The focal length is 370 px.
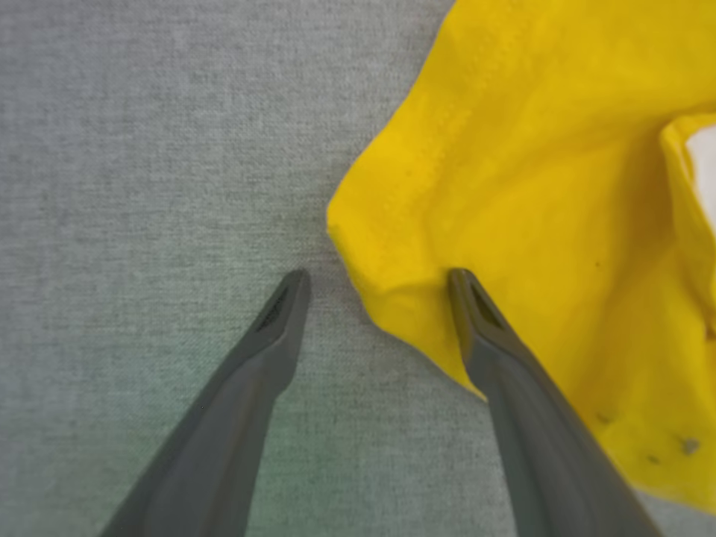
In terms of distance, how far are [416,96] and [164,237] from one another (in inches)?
2.97

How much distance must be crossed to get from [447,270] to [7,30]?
0.448 ft

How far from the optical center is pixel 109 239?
0.308 ft

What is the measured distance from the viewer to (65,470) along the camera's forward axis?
0.097m

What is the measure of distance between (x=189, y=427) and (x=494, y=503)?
8.7 cm

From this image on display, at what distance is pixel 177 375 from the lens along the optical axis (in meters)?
0.096

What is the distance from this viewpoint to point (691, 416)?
0.073m

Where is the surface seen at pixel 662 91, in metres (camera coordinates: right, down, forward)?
(0.077, -0.045, 0.085)

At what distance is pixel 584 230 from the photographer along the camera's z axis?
0.308 ft

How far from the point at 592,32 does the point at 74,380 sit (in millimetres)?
160

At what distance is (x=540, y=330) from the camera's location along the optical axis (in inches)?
3.76

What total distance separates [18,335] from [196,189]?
6.1 cm

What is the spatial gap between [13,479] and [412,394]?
112mm

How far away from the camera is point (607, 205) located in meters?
0.093

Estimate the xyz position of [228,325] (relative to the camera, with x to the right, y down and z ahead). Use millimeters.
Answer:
(-34, 15, 96)

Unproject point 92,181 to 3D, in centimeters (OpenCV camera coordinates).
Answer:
(-6.9, -2.3, 9.3)

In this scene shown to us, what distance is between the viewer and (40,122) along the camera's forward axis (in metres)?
0.093

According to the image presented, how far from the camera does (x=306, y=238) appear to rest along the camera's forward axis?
3.74 inches
